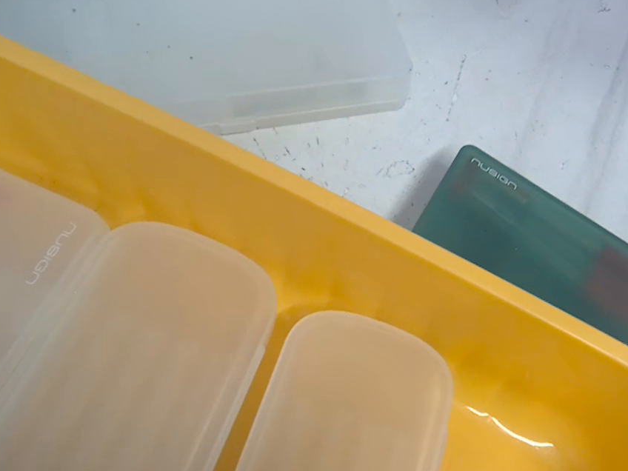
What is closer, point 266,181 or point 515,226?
point 266,181

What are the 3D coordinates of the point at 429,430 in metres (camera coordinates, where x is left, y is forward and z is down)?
(-0.047, 0.192, 0.074)

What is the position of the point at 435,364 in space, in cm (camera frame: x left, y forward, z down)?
(-5.2, 20.4, 5.2)

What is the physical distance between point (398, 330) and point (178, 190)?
102 mm

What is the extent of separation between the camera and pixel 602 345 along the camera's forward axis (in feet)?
0.537

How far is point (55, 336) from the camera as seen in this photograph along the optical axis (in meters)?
0.209

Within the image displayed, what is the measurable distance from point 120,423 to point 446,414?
4.82 inches

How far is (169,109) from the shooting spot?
265 mm

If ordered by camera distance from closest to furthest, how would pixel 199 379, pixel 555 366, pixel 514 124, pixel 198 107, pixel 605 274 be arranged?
pixel 555 366 → pixel 199 379 → pixel 605 274 → pixel 198 107 → pixel 514 124

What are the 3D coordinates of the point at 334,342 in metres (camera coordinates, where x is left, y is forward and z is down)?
(-0.009, 0.208, 0.042)

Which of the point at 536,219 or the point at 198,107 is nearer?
the point at 536,219

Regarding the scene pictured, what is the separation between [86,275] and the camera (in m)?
0.220

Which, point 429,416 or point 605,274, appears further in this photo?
point 605,274

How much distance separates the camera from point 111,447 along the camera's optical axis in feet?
0.629

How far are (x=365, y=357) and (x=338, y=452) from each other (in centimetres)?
3.7

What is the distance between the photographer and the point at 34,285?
0.714ft

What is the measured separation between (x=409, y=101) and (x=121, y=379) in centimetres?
20.7

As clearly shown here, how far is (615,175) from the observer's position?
28.9cm

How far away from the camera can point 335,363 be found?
0.670 feet

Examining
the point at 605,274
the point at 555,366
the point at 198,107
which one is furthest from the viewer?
the point at 198,107

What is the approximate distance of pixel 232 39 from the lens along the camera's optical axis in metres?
0.281

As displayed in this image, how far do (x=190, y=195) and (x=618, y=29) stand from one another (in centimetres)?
33.0

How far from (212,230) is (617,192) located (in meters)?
0.237
